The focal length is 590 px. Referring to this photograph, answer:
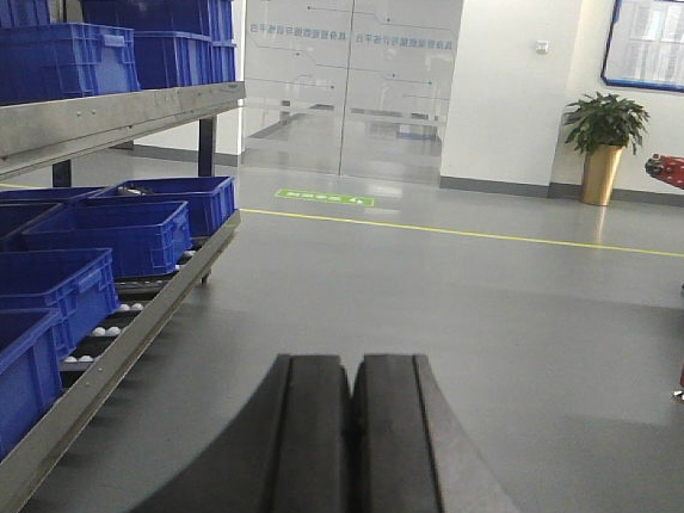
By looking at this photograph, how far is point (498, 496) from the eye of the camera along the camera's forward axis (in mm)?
80

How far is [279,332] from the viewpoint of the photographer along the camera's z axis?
7.255 feet

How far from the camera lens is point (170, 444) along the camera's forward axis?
5.088 feet

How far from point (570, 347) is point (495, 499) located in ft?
7.863

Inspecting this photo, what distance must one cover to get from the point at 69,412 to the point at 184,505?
3.810ft

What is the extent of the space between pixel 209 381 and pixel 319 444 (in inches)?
72.51

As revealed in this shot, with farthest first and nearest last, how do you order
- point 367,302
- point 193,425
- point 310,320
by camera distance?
1. point 367,302
2. point 310,320
3. point 193,425

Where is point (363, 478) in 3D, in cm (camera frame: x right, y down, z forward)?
(0.3, 3.2, 8.6)

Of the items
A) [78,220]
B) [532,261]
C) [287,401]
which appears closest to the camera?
[287,401]

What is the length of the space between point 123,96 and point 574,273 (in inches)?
103.00

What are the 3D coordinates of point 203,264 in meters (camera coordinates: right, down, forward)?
(-0.461, 0.026, 1.973)

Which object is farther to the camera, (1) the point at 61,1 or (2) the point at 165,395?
(1) the point at 61,1

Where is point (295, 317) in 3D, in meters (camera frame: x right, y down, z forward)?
(-0.181, 0.243, 2.339)

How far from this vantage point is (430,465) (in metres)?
0.087

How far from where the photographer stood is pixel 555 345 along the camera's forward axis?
2.308 m

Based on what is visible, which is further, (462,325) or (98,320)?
(462,325)

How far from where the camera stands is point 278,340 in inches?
84.54

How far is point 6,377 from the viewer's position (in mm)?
943

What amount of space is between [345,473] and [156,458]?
155.4 centimetres

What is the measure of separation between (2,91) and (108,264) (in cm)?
49.5

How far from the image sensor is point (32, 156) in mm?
910

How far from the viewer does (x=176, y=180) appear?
2.411 metres

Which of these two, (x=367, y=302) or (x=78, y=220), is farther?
(x=367, y=302)
